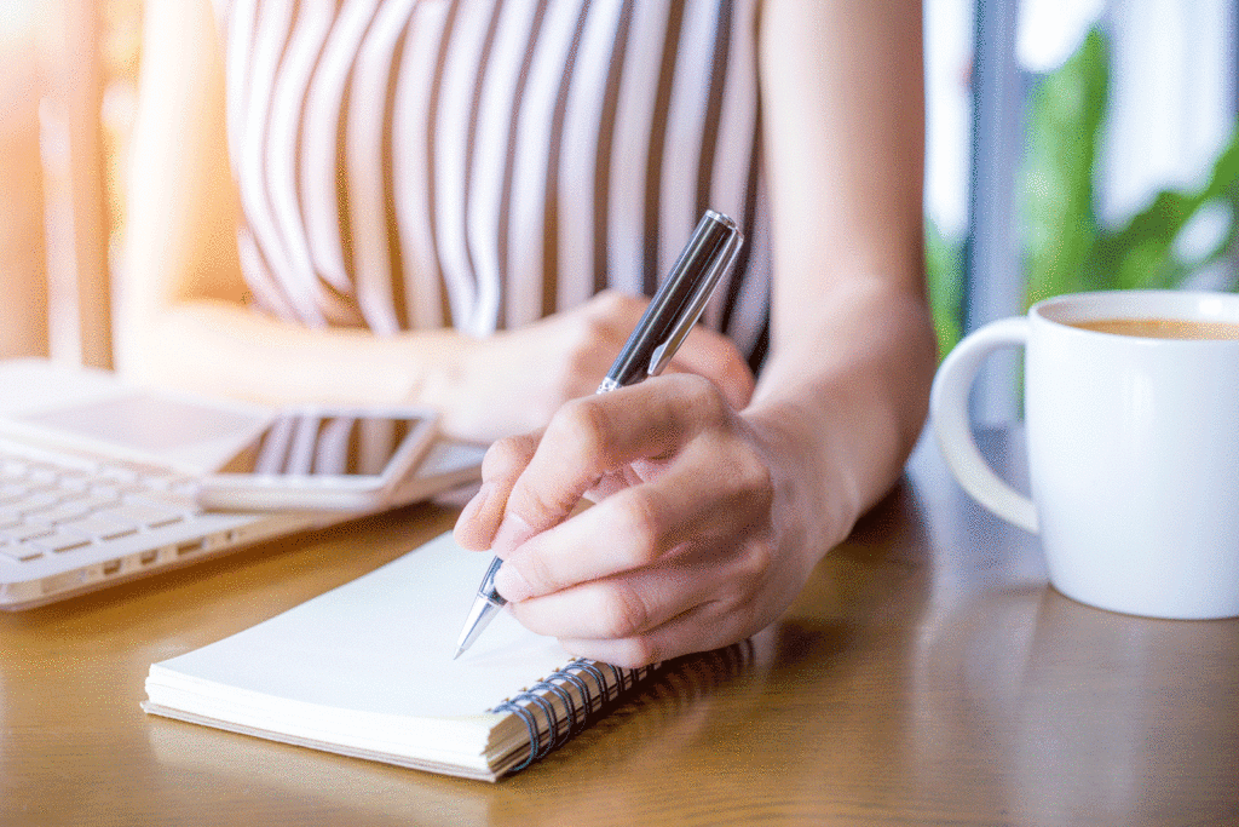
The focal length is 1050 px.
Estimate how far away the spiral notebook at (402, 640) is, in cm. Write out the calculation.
Opposite edges: (143, 707), (652, 669)
Physical span parallel to the image plane: about 18.6 cm
Span in the image = sqrt((652 - 143)^2 + (707 - 669)^2) = 510 px
Depth = focal length * physical span / span in the image = 1050 * 18.6 / 510 = 38.3 cm
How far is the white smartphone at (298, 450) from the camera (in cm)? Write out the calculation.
Opposite edges: (197, 499), (437, 416)
Physical span parallel to the image plane: about 15.4 cm
Span in the image = sqrt((437 - 197)^2 + (499 - 416)^2) = 254 px
Depth = focal length * physical span / span in the image = 1050 * 15.4 / 254 = 63.7 cm
